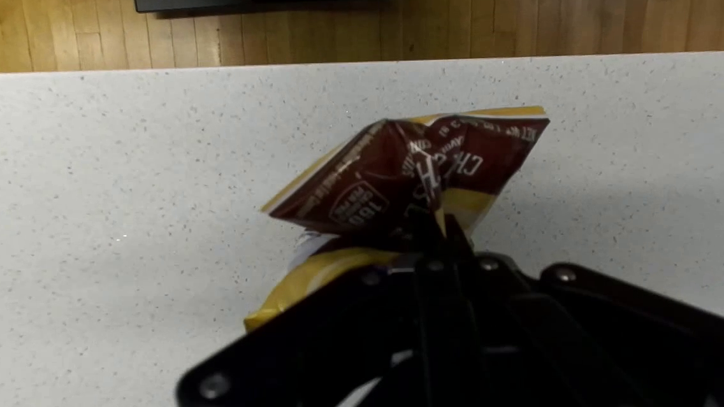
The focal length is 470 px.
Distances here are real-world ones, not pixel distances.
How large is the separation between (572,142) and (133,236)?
1.235ft

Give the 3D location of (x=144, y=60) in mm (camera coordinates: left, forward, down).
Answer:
(556, 1172, -366)

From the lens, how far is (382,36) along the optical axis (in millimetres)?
1203

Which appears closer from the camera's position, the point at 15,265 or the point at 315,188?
the point at 315,188

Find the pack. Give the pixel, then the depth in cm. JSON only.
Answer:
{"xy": [366, 186], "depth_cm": 15.7}

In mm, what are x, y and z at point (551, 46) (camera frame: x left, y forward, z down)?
(-505, 1244, -419)

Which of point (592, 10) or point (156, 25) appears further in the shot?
point (592, 10)

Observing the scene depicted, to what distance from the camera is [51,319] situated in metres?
0.395

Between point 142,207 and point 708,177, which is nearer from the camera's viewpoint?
point 142,207

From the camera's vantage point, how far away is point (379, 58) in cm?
121.6

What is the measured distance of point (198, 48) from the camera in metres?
1.176

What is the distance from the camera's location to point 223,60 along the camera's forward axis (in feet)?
3.896

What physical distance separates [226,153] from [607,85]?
1.043 ft

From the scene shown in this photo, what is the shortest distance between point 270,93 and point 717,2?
1425 mm

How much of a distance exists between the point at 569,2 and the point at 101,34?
120.6 cm

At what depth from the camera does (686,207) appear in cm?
41.7

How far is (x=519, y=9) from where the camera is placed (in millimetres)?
1215

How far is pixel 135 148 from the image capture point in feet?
1.207
